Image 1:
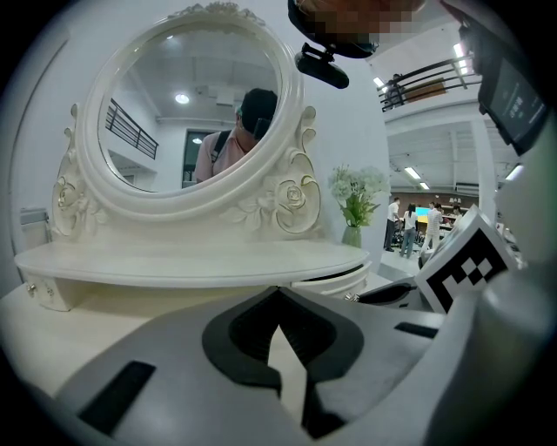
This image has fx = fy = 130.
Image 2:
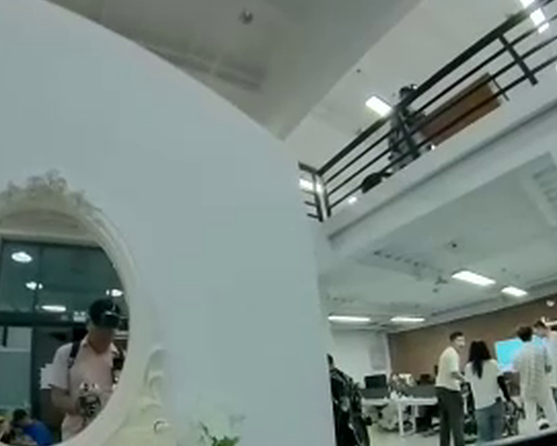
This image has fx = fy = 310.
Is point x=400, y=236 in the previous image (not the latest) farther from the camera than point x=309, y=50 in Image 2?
No
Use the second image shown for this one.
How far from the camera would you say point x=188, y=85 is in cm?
124.9 centimetres
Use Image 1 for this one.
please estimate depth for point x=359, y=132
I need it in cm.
40.2 centimetres
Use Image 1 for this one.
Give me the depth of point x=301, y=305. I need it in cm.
7.2 centimetres
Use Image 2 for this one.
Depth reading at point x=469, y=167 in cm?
270.7 centimetres
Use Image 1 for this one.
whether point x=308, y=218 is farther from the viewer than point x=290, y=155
Yes
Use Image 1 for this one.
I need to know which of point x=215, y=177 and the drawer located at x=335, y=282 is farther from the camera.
Point x=215, y=177
